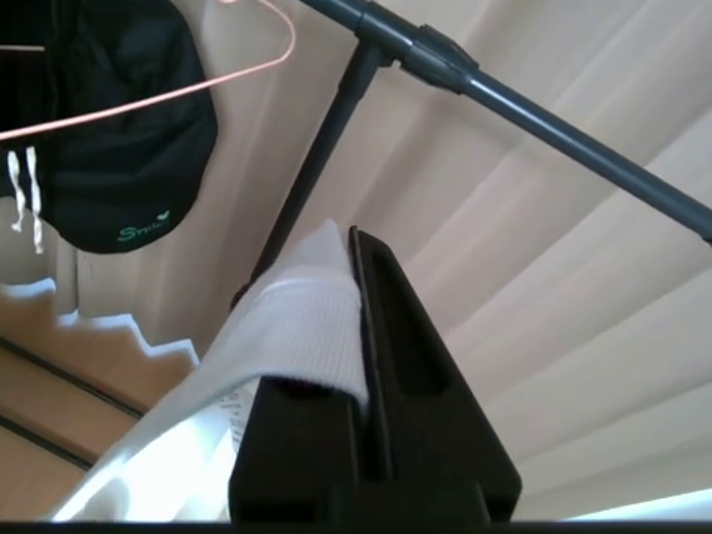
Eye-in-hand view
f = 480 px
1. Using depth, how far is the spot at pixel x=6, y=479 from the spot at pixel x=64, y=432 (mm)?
Roughly 149 mm.
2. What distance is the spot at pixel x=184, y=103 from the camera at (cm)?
Maybe 60.6 cm.
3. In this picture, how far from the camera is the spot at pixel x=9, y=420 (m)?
The spot at pixel x=9, y=420 sits about 1.066 m away.
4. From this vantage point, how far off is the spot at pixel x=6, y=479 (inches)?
39.6 in from the camera.
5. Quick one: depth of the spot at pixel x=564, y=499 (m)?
Close to 1.274 m.
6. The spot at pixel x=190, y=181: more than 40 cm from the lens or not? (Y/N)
Y
